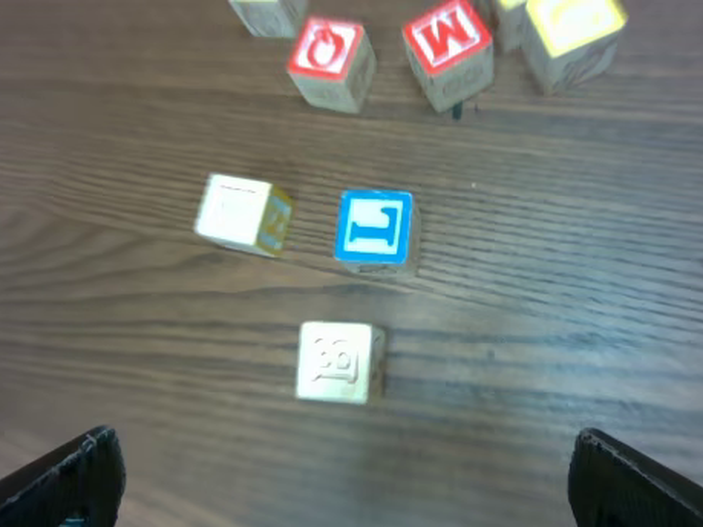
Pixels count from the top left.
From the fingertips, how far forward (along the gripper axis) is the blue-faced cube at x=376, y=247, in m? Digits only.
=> 0.114
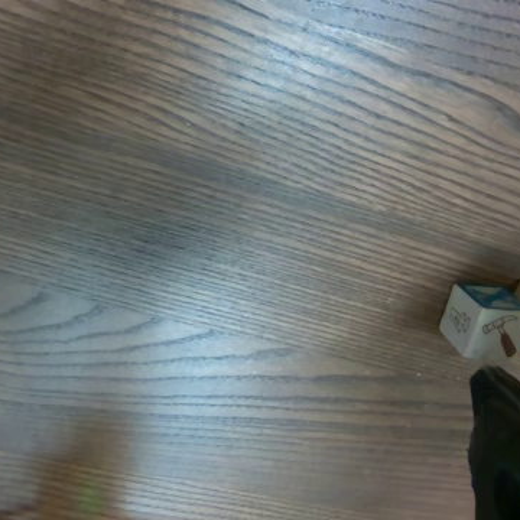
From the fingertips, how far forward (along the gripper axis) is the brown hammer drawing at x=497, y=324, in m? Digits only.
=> 0.129
